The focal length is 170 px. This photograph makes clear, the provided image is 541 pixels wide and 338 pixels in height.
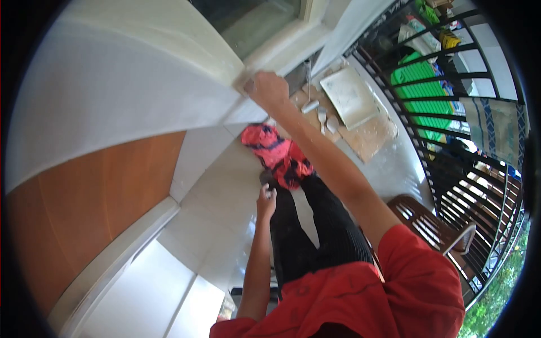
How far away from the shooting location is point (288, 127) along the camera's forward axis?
12.19 inches

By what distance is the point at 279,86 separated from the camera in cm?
31.9

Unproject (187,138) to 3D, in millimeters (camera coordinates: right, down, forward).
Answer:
(-578, -273, 1088)

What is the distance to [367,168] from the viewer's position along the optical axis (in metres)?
1.115

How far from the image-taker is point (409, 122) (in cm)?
91.1

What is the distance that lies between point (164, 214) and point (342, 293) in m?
1.329

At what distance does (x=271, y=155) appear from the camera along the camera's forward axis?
1071mm

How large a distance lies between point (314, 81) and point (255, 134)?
502 millimetres

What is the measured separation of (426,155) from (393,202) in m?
0.531

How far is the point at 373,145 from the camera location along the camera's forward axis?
1031 mm

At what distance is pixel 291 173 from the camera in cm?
109.5

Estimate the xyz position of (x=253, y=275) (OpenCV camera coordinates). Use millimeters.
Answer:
(-43, 240, 378)

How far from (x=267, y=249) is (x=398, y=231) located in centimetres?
35.3

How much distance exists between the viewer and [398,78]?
789 mm

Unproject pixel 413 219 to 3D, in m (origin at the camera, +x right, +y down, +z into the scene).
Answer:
(0.970, 0.282, 0.863)

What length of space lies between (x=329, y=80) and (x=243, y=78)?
2.610 feet

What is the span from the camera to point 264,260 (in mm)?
428

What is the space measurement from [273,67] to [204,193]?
1.107 metres
